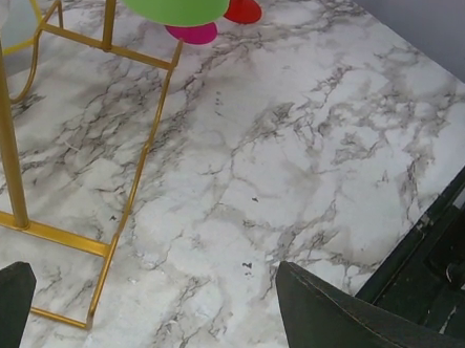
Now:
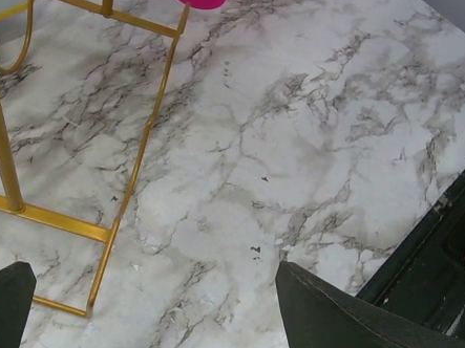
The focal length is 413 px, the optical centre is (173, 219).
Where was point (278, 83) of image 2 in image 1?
[266, 111]
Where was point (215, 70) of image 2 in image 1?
[207, 100]
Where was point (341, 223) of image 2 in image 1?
[328, 241]
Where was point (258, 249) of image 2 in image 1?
[250, 265]
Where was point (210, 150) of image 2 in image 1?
[203, 173]
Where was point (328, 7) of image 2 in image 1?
[311, 42]
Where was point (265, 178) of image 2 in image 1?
[255, 199]
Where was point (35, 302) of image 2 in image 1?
[37, 314]
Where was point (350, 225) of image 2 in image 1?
[336, 243]
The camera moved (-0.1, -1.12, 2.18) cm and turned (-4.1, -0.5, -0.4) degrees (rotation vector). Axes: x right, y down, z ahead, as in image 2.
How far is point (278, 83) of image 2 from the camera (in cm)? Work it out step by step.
Same point in image 1: (266, 111)
Lens distortion: small
Without the rotation = (266, 111) rotated by (4.1, 0.5, 0.4) degrees = (273, 79)
Disparity in x = 273 − 278 = -5 px, too small to triangulate
Depth by eye ≈ 48.0 cm
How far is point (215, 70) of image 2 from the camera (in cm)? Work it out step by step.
Same point in image 1: (207, 100)
Lens distortion: small
Without the rotation = (207, 100) rotated by (4.1, 0.5, 0.4) degrees = (212, 67)
Disparity in x = 212 − 215 = -3 px, too small to triangulate
Depth by eye ≈ 46.9 cm
